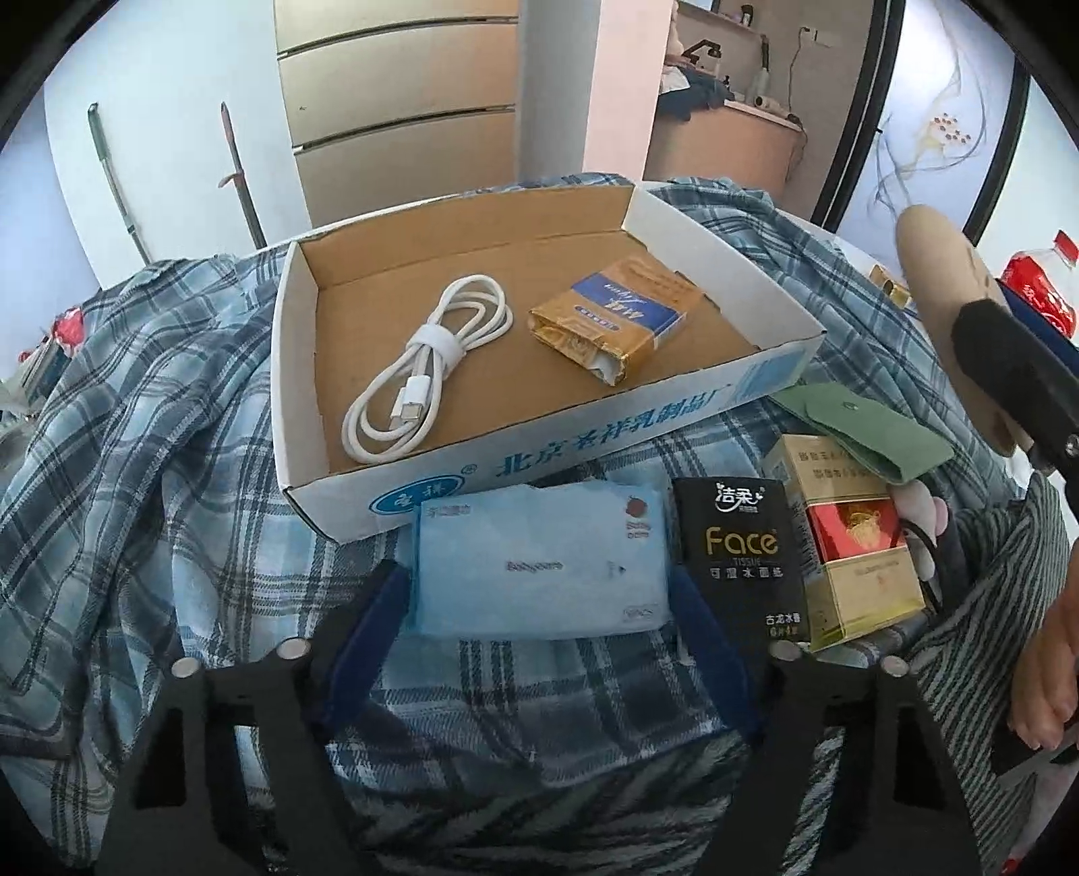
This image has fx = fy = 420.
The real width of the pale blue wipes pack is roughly 0.043 metres.
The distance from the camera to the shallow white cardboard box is 0.115 metres.
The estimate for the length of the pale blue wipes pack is 0.071 metres.
